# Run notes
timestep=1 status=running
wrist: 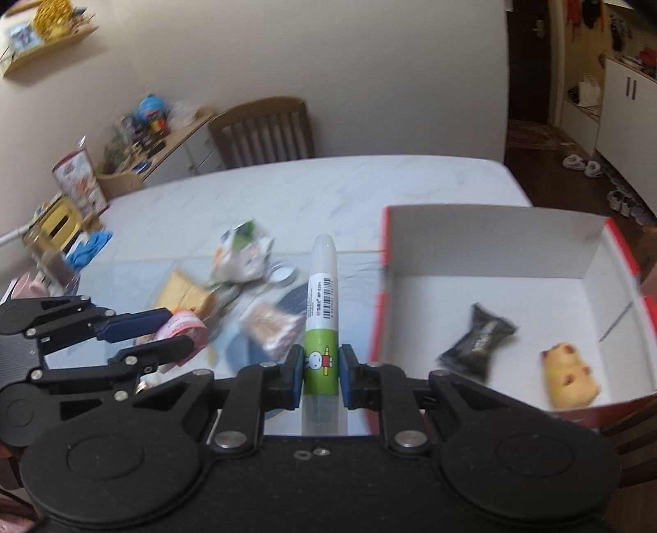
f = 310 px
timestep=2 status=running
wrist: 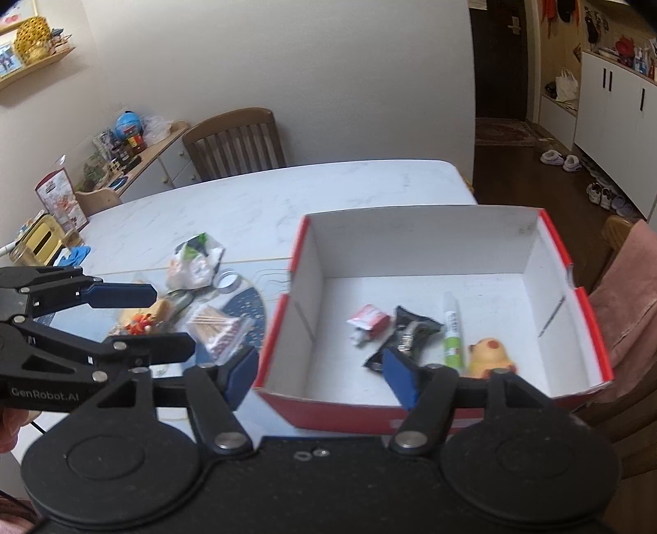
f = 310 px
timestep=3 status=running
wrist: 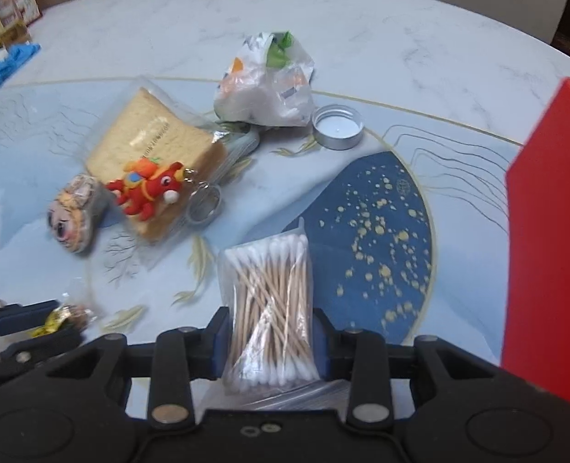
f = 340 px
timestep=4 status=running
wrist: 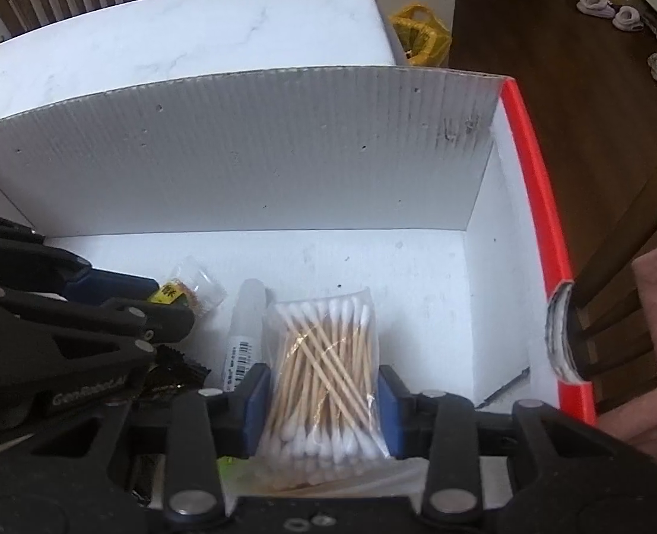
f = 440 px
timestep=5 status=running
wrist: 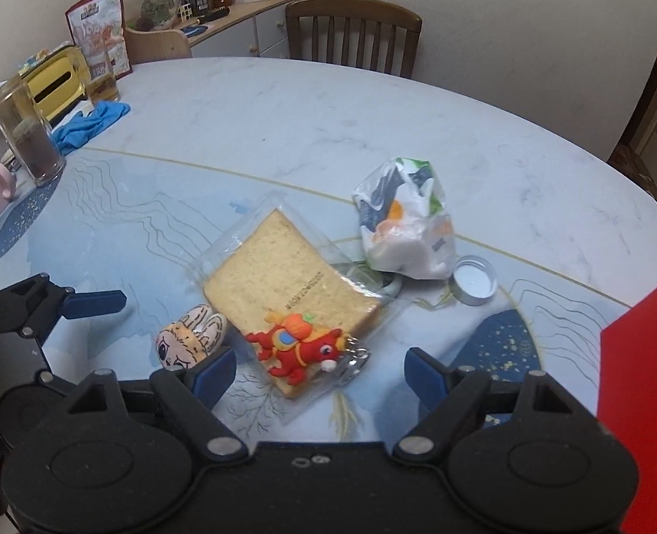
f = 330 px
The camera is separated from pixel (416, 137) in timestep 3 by 25.7 cm.
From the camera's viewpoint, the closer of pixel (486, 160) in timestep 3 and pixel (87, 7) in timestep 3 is pixel (486, 160) in timestep 3.
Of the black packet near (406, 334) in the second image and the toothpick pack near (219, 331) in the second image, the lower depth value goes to the black packet.
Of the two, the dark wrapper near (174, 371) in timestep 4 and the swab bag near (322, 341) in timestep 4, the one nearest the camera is the swab bag.
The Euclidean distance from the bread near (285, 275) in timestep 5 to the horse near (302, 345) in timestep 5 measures 4.8 cm.
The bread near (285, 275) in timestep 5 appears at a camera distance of 20.1 cm.
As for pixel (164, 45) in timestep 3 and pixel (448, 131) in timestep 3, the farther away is pixel (164, 45) in timestep 3.
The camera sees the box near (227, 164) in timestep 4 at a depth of 19.8 cm.
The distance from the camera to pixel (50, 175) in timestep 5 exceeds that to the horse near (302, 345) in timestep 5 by 16.2 cm.
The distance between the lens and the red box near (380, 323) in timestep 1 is 21.9 cm.
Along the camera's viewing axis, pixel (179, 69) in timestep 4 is 33.6 cm out.
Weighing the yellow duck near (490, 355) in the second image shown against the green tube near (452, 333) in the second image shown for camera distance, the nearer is the yellow duck.
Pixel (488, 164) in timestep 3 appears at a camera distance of 24.2 cm.
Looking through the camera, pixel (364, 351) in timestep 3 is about 8.3 cm away.
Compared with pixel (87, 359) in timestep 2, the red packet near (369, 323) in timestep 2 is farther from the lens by 20.9 cm.
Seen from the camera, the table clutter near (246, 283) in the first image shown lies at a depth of 42.7 cm.
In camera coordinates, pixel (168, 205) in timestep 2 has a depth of 68.6 cm.
